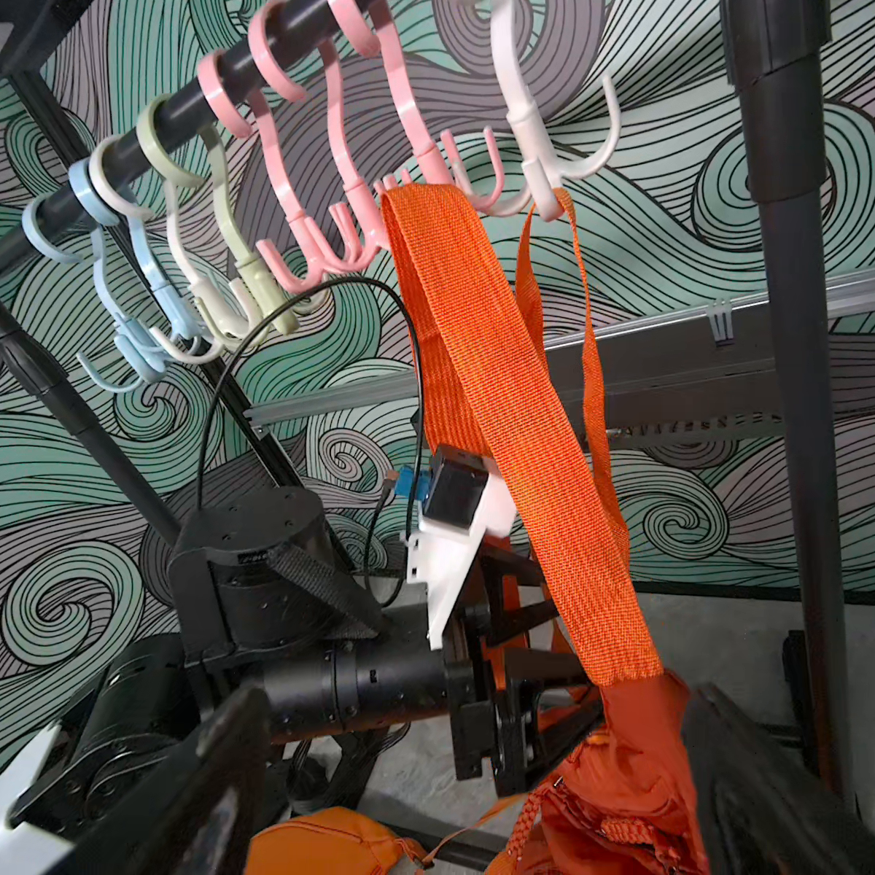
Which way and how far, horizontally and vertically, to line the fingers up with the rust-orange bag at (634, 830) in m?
The offset is 0.103 m to the right and 0.252 m down.

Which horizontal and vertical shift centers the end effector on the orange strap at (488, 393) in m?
Roughly 0.008 m to the right and 0.008 m up.

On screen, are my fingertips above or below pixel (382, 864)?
In the shot, the fingertips are above pixel (382, 864).

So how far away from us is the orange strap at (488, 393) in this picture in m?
That's 0.210 m.

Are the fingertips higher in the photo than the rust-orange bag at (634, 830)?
Yes.

